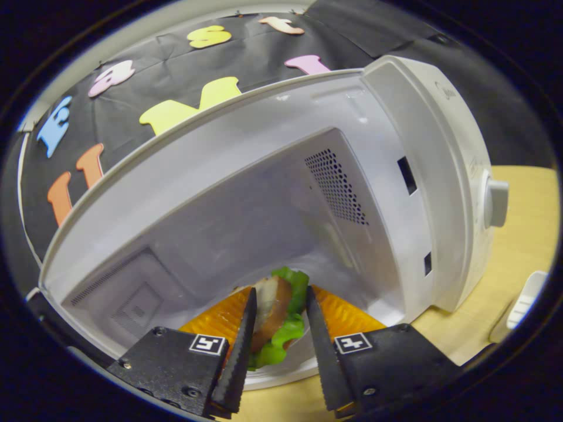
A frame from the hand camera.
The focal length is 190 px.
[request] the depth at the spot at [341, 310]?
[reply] approximately 9.1 centimetres
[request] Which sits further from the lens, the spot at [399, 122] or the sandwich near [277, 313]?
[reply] the sandwich near [277, 313]
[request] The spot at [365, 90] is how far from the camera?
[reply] approximately 7.3 centimetres
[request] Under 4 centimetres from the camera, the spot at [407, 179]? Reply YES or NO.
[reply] NO
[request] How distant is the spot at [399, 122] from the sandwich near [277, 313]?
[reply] approximately 14.8 centimetres
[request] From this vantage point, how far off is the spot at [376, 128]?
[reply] approximately 7.9 centimetres
